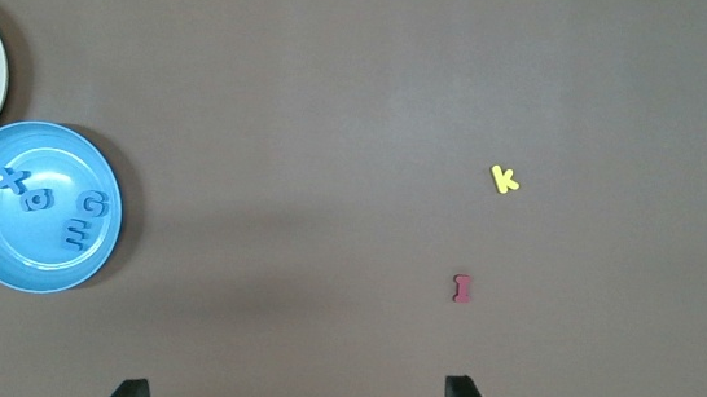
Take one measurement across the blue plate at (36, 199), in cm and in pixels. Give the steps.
Physical size ≈ 19.9 cm
Edge pixels: (37, 122), (37, 292)
Size in the image = 292 − 122 = 170 px
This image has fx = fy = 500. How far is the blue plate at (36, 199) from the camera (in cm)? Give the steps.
Distance from the camera = focal length × physical size ÷ size in the image = 500 × 19.9 ÷ 170 = 58.5 cm
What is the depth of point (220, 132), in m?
0.582
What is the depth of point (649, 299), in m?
0.578
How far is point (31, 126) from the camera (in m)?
0.567
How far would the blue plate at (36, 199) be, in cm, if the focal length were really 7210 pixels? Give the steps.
Distance from the camera = focal length × physical size ÷ size in the image = 7210 × 19.9 ÷ 170 = 844.0 cm
